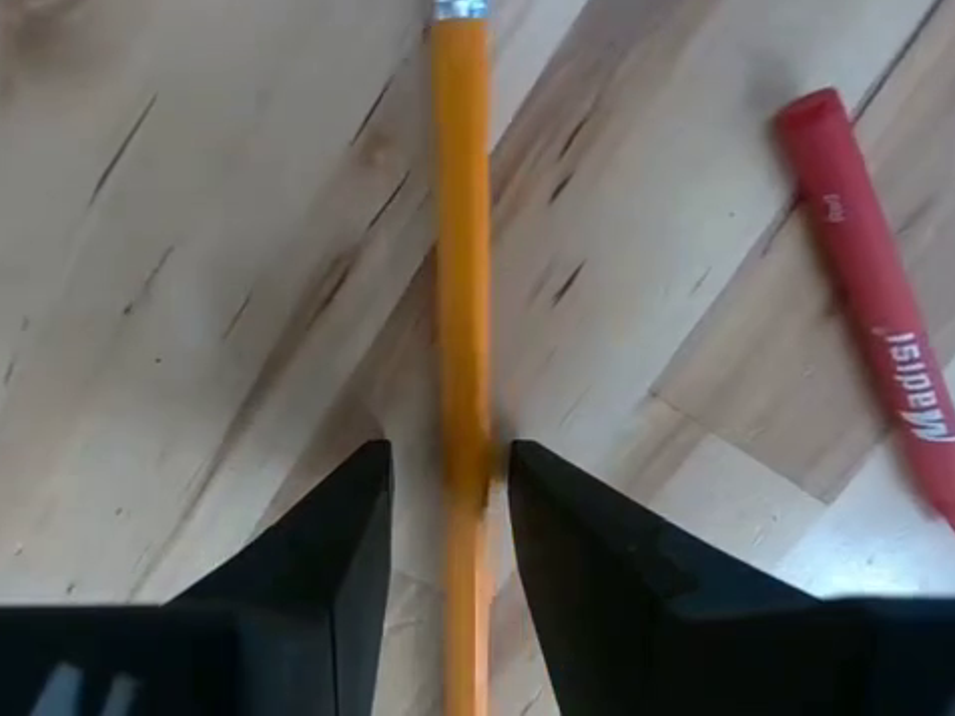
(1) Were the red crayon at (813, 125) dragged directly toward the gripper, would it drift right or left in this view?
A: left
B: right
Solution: A
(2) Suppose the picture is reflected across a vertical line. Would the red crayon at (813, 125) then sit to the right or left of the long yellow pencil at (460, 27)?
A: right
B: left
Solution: B
